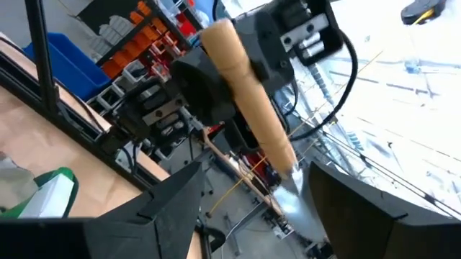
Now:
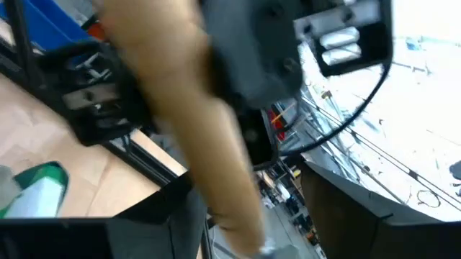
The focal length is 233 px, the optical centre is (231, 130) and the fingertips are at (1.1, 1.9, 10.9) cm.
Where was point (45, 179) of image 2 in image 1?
[60, 175]
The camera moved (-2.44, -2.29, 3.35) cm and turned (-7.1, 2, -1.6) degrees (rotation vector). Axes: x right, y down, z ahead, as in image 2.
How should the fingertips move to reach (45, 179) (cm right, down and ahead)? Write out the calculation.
In image 1: (60, 175)
Lens distortion: small
Without the rotation = (60, 175) rotated by (7.1, -2, 1.6) degrees = (49, 141)
Parallax in y = 141 - 179 = -38 px
Pixels from centre = 141 - 130 = 11 px
Depth = (focal length * move down - pixels from centre * move ahead) / parallax = (233 * (-2.29) - 11 * 3.35) / (-38) = (-533.57 - 36.85) / (-38) = -570.42 / (-38) = 15.0 cm
Right of the camera: about -12.2 cm
Down from the camera: about 3.2 cm
From the fingertips = (right, down, depth) - fingertips = (-12.2, 3.2, 15.0) - (1.1, 1.9, 10.9) = (-13.3, 1.3, 4.1) cm
Is that point where the fingertips would close? no
